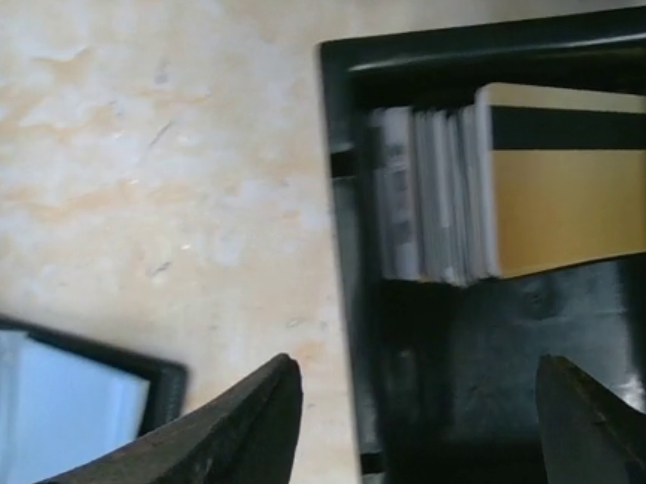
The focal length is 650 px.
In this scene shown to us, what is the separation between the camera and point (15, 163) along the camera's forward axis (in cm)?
30.4

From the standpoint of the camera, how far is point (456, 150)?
0.597ft

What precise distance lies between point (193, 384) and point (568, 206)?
0.18 metres

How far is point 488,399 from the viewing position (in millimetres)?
258

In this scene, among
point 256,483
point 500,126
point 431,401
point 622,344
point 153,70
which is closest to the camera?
point 256,483

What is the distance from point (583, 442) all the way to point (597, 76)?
0.431 feet

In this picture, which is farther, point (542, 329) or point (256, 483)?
point (542, 329)

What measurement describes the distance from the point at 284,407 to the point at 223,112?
6.77 inches

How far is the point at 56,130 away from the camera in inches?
11.74

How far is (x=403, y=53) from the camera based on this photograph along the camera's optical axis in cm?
18.0

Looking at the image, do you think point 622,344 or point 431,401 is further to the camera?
point 431,401

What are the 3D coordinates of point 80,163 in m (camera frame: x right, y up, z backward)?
(-0.100, 0.033, -0.296)

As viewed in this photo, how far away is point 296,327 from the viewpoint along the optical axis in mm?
277

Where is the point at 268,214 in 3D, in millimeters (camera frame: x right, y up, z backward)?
(-21, 11, -277)

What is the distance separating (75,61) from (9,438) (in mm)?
164

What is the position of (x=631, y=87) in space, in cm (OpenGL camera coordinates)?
(9.9, 5.0, -19.7)

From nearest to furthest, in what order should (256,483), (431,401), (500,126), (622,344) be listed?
(256,483)
(500,126)
(622,344)
(431,401)

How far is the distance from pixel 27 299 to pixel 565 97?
24.4 cm

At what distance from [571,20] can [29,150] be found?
23.2 cm

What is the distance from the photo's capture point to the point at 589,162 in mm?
190

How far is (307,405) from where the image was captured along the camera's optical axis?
279 millimetres

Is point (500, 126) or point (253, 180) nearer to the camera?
point (500, 126)

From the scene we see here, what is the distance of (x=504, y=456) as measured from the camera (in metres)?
0.26
